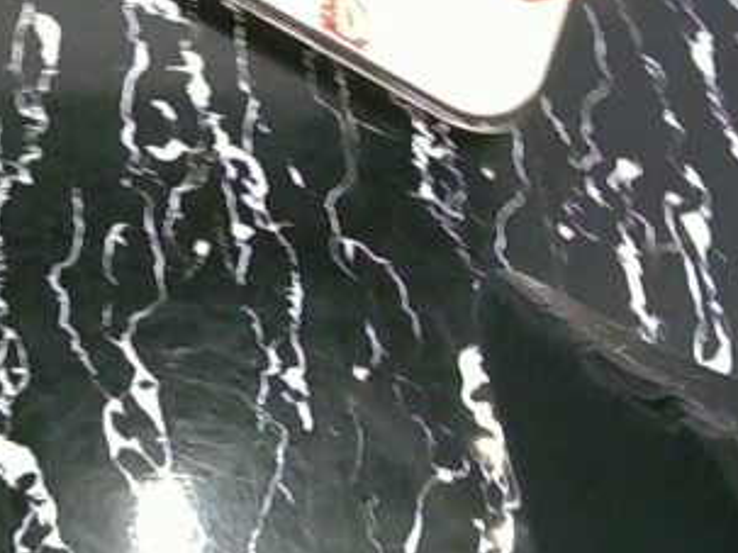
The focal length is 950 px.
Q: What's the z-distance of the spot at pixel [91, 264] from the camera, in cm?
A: Approx. 40.2 cm.
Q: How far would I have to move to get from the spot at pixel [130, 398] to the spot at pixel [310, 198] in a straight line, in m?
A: Approx. 0.126 m.
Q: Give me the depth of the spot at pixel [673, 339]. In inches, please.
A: Approx. 20.0 in.
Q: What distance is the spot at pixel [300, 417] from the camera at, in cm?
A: Approx. 42.2 cm.
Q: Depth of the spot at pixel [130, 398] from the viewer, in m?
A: Approx. 0.395 m.
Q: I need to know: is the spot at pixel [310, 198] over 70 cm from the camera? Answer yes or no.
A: No.
